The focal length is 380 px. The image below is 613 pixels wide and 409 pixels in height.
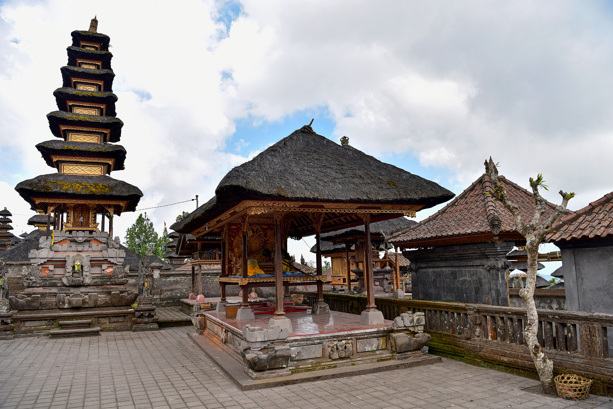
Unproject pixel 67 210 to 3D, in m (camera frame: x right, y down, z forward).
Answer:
(-15.15, 0.37, 23.97)

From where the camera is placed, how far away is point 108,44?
2884 centimetres

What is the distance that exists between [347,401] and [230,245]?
655cm

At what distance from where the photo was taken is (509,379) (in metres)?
6.47

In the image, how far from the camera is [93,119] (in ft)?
82.9

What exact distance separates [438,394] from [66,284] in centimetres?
1659

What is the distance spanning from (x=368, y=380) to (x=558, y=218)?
5.19 metres

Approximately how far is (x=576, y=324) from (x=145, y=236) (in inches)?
1953

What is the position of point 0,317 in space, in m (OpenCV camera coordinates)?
(-9.52, 3.51, 11.80)

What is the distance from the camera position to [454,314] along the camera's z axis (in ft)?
26.0

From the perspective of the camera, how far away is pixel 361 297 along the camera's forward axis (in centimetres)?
1074

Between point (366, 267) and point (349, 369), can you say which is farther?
point (366, 267)

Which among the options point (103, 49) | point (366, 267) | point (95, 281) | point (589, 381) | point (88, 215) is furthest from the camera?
point (103, 49)

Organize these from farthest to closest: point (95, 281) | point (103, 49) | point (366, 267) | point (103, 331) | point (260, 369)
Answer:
point (103, 49)
point (95, 281)
point (103, 331)
point (366, 267)
point (260, 369)

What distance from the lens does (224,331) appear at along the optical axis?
925 centimetres

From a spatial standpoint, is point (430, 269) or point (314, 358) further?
point (430, 269)

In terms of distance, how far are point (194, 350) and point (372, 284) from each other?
5.05m

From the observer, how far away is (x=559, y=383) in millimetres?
5492

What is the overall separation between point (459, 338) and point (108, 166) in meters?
25.0

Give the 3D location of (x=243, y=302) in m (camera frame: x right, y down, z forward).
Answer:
(-1.61, 2.50, 9.72)

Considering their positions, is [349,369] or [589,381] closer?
[589,381]

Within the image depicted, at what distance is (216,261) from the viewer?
1769 cm

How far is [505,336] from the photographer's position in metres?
6.95
